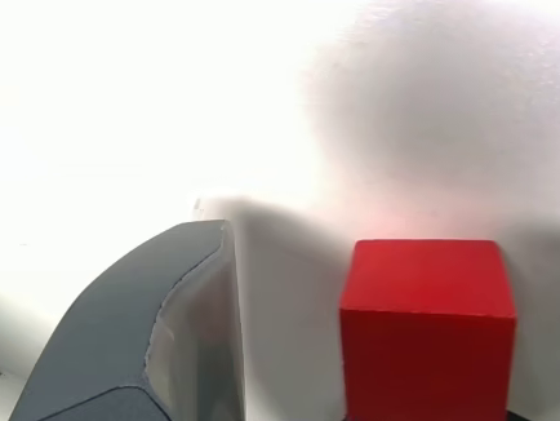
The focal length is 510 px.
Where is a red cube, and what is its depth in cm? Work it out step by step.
Location: (427, 336)
Opposite edges: (341, 326), (512, 345)
Span in pixels = √((512 − 341)² + (345 − 326)²) = 172 px
Real span ≈ 3.7 cm
Depth = focal length × real span / span in pixels = 510 × 3.7 / 172 = 11.0 cm
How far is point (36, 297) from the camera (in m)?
0.218
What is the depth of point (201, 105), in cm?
15.2
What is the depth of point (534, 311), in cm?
15.0
